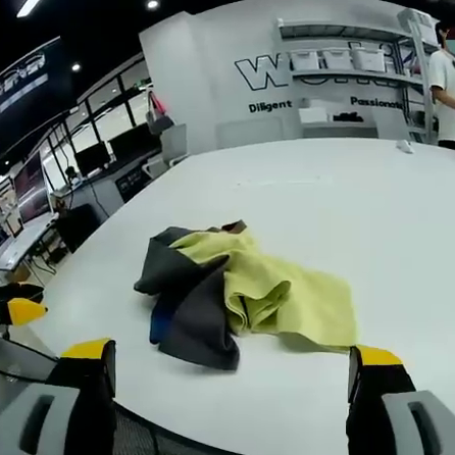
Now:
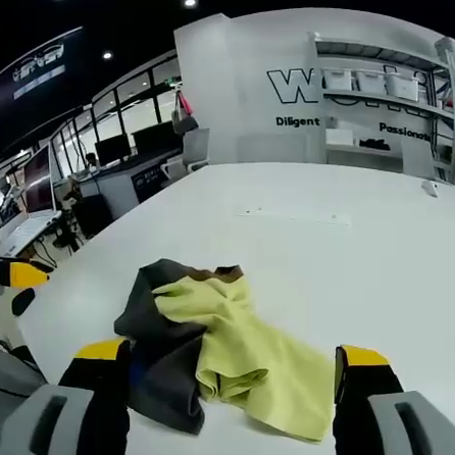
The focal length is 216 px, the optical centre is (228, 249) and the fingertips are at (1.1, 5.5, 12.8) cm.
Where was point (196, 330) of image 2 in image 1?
[218, 260]
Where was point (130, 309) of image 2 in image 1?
[148, 269]
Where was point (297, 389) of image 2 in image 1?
[319, 307]
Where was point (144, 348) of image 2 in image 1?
[169, 294]
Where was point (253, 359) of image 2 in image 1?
[275, 278]
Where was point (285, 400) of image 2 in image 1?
[312, 314]
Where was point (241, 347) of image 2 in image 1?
[261, 271]
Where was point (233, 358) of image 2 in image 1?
[256, 284]
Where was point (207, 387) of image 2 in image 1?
[237, 315]
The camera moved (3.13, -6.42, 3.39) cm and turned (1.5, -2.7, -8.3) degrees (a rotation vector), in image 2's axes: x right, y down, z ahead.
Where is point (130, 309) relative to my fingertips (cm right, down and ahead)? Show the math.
Same point in image 1: (148, 269)
Lens distortion: too large to triangulate
Depth by eye: about 26.4 cm
Right of the camera: about -13.3 cm
Down from the camera: about 8.2 cm
Offset = (right, down, depth) - fingertips = (-13.3, 8.2, 26.4) - (1.1, 5.5, 12.8) = (-14.4, 2.7, 13.6) cm
Between the fingers? no
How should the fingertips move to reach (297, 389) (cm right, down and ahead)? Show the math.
Same point in image 1: (319, 307)
Lens distortion: too large to triangulate
Depth by eye: about 19.5 cm
Right of the camera: about 7.7 cm
Down from the camera: about 15.6 cm
Offset = (right, down, depth) - fingertips = (7.7, 15.6, 19.5) - (1.1, 5.5, 12.8) = (6.6, 10.1, 6.7) cm
Between the fingers? no
